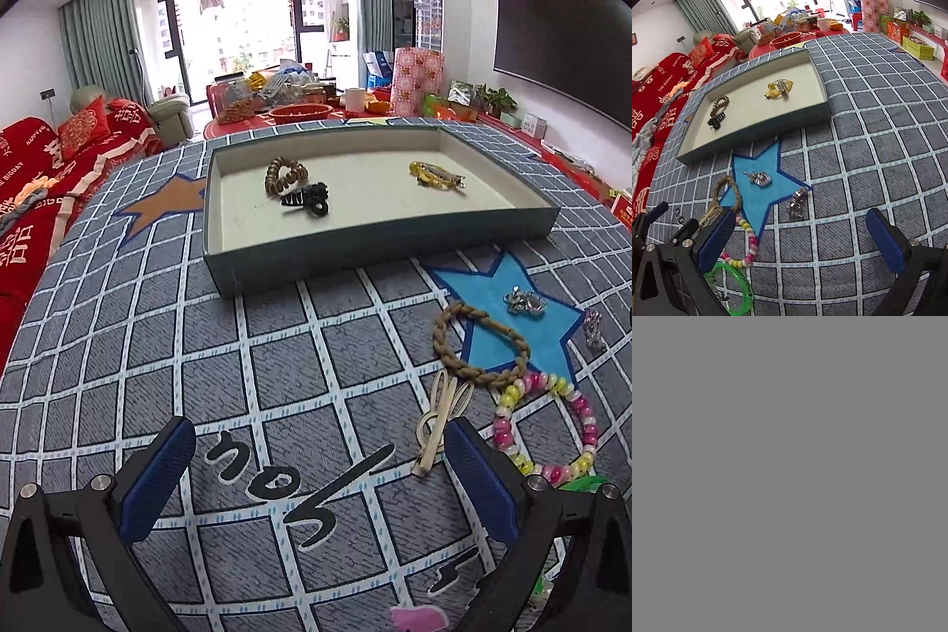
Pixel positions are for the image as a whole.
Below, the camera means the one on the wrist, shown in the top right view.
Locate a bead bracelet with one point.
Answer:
(748, 241)

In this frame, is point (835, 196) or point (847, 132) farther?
point (847, 132)

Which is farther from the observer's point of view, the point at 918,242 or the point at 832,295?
the point at 832,295

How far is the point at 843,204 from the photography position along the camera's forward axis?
0.465 feet

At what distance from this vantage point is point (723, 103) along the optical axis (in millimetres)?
307

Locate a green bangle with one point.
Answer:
[733, 288]

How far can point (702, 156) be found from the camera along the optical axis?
0.807 feet

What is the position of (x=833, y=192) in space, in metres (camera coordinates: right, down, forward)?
(0.044, 0.035, 0.152)

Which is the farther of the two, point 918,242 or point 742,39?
point 742,39

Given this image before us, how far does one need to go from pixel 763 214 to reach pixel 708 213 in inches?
3.76

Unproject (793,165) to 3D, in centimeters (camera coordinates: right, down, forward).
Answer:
(0.4, 0.9, 18.4)

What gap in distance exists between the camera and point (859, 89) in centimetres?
21.2

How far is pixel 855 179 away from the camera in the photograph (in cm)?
14.9

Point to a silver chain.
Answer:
(795, 203)

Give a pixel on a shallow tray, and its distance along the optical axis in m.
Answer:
(759,131), 0.204 m

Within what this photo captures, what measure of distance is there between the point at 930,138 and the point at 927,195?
0.077 meters

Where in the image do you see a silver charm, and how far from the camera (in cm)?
(760, 178), 18.6 cm

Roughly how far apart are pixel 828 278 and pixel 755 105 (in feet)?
0.933

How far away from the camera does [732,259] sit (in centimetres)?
14.9

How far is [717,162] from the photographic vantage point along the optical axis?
0.237 metres

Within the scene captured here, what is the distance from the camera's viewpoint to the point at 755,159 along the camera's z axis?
209 mm

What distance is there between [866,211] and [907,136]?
4.20 inches
